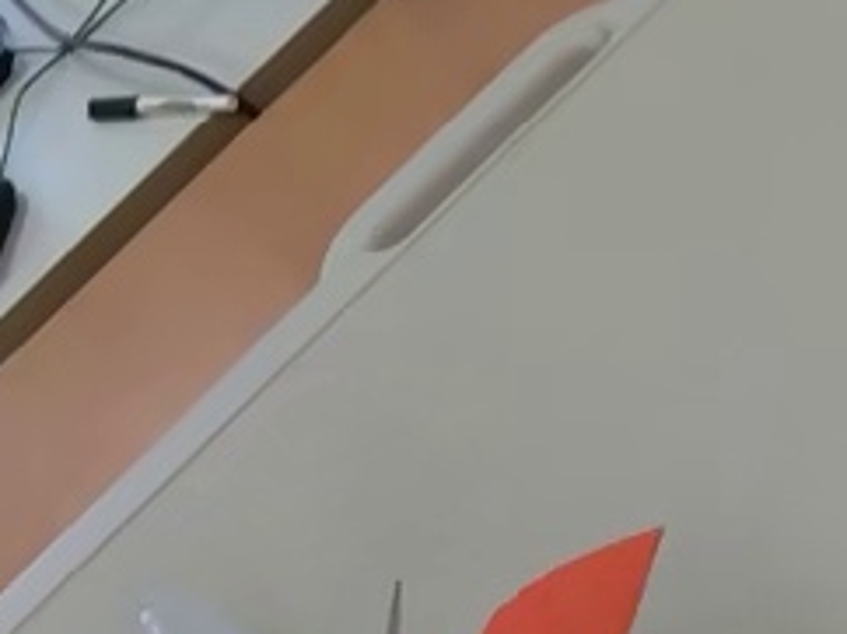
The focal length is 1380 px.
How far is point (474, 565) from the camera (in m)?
0.347
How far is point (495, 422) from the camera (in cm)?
36.8
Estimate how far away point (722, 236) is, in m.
0.368
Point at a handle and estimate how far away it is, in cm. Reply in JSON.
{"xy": [568, 43], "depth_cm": 44.8}
